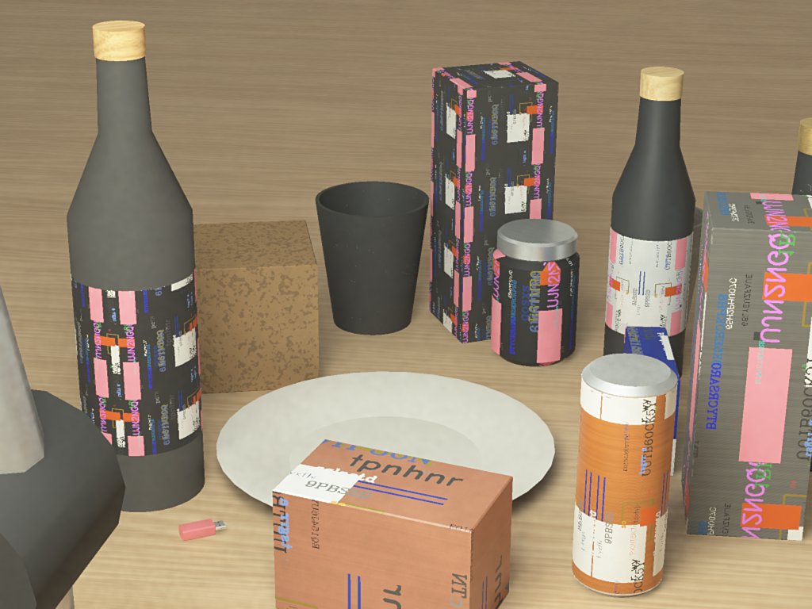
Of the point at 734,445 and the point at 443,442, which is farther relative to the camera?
the point at 443,442

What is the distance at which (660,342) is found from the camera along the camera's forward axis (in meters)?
1.097

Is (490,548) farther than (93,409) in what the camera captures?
No

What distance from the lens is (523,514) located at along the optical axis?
102.0cm

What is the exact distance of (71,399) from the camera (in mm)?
1171

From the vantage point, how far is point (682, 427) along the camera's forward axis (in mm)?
1136

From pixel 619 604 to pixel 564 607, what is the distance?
0.032 metres

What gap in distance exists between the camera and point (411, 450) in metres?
1.092

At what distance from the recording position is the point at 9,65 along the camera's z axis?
2.099 metres

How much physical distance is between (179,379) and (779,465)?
0.370 meters

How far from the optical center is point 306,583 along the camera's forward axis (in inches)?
35.53

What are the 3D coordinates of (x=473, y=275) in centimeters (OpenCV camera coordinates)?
(5.2, -2.2, 125.0)

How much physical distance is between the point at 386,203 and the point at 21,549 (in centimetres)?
73.4

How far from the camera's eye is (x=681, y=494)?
1046 mm

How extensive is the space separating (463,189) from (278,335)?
0.182 meters

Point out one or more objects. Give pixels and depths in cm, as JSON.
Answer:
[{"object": "box", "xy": [751, 369], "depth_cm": 95.2}]

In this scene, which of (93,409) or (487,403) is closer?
(93,409)

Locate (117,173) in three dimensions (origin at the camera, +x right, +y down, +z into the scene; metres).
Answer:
(-0.169, -0.077, 0.950)
